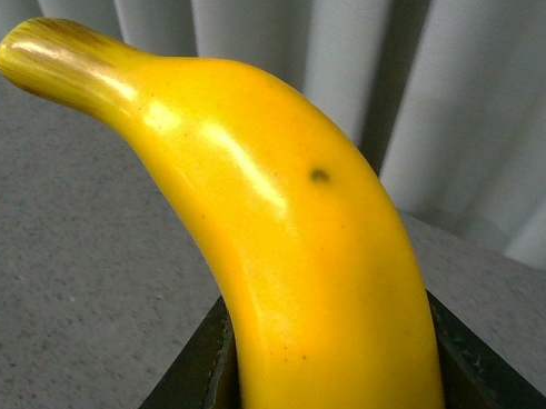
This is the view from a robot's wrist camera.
Kindly provide the distance between the spot at pixel (116,73) and the spot at pixel (78,133). I need it in m. 0.372
i need the depth for the spot at pixel (116,73)
I need it in m. 0.089
what depth is the spot at pixel (414,215) at
I need it in m. 0.378
depth from camera for the spot at pixel (439,261)
I need it in m. 0.341
Give me the depth of the spot at pixel (78,133). I need it in m. 0.424
What's the camera depth reading for the spot at pixel (455,292)? I need it in m. 0.323
what is distance of the spot at pixel (259,33) to the camera
I need it in m. 0.350
What is the distance between the camera and the spot at pixel (401,303)? I need it in m. 0.072
